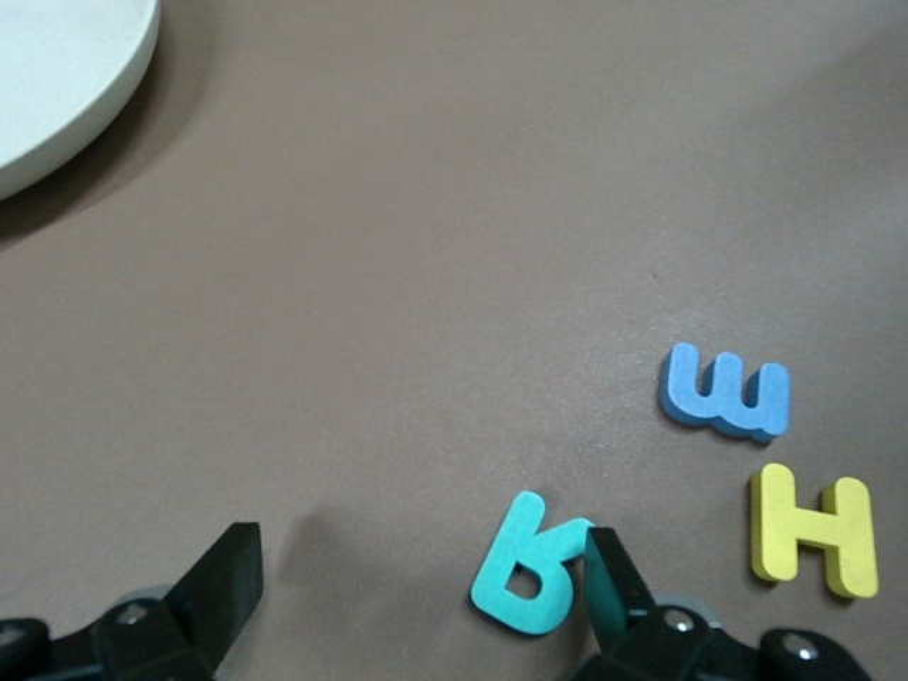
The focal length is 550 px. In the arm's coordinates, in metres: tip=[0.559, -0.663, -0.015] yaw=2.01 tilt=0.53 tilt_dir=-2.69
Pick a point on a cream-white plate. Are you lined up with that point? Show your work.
Cream-white plate: pixel (74, 56)
Going straight down, the gripper lands at: (423, 554)
Gap right in the picture ≈ -0.156 m
Gap up in the picture ≈ 0.207 m
Picture right, in the arm's axes = (cos(yaw), sin(yaw)) = (cos(2.01), sin(2.01)) = (-0.425, 0.905)
Picture up, in the arm's axes = (-sin(yaw), cos(yaw)) = (-0.905, -0.425)
Move = gap right × picture right + gap up × picture up = -0.156 × (-0.425, 0.905) + 0.207 × (-0.905, -0.425) = (-0.121, -0.229) m
Goal = tip + move = (0.559, -0.663) + (-0.121, -0.229) = (0.438, -0.892) m
Length of the move = √((-0.121)² + (-0.229)²) = 0.259 m
Lined up (within 0.02 m)? 0.259 ≥ 0.02, so no
